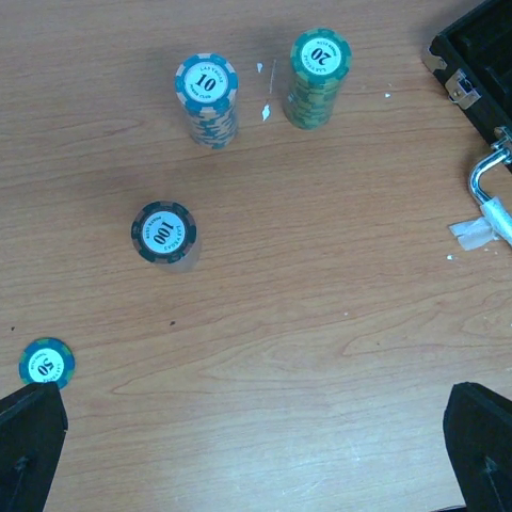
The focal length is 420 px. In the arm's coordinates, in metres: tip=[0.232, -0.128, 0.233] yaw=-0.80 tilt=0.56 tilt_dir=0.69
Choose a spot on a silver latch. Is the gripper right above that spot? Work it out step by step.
Silver latch: pixel (461, 90)
Spot straight below the gripper: (240, 339)
Error right in the image ~ 0.168 m
Error up in the image ~ 0.187 m
Image right, in the arm's axes = (cos(yaw), sin(yaw)) = (cos(-0.80), sin(-0.80)) = (0.697, -0.717)
Image up, in the arm's axes = (-sin(yaw), cos(yaw)) = (0.717, 0.697)
Move = error right * image right + error up * image up = 0.168 * (0.697, -0.717) + 0.187 * (0.717, 0.697) = (0.251, 0.010) m
Goal = tip + move = (0.232, -0.128) + (0.251, 0.010) = (0.483, -0.118) m
Distance to move = sqrt(0.251**2 + 0.010**2) = 0.251 m
Lined up (within 0.02 m)? 0.251 >= 0.02, so no
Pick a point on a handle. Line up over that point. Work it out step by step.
Handle: pixel (508, 152)
Spot straight below the gripper: (240, 339)
Error right in the image ~ 0.202 m
Error up in the image ~ 0.139 m
Image right, in the arm's axes = (cos(yaw), sin(yaw)) = (cos(-0.80), sin(-0.80)) = (0.697, -0.717)
Image up, in the arm's axes = (-sin(yaw), cos(yaw)) = (0.717, 0.697)
Move = error right * image right + error up * image up = 0.202 * (0.697, -0.717) + 0.139 * (0.717, 0.697) = (0.240, -0.048) m
Goal = tip + move = (0.232, -0.128) + (0.240, -0.048) = (0.472, -0.176) m
Distance to move = sqrt(0.240**2 + (-0.048)**2) = 0.245 m
Lined up to begin with (within 0.02 m)? 0.245 >= 0.02, so no
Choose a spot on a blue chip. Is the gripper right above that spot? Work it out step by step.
Blue chip: pixel (48, 362)
Spot straight below the gripper: (240, 339)
Error right in the image ~ -0.141 m
Error up in the image ~ -0.015 m
Image right, in the arm's axes = (cos(yaw), sin(yaw)) = (cos(-0.80), sin(-0.80)) = (0.697, -0.717)
Image up, in the arm's axes = (-sin(yaw), cos(yaw)) = (0.717, 0.697)
Move = error right * image right + error up * image up = -0.141 * (0.697, -0.717) + (-0.015) * (0.717, 0.697) = (-0.109, 0.091) m
Goal = tip + move = (0.232, -0.128) + (-0.109, 0.091) = (0.123, -0.037) m
Distance to move = sqrt((-0.109)**2 + 0.091**2) = 0.142 m
Lined up (within 0.02 m)? 0.142 >= 0.02, so no
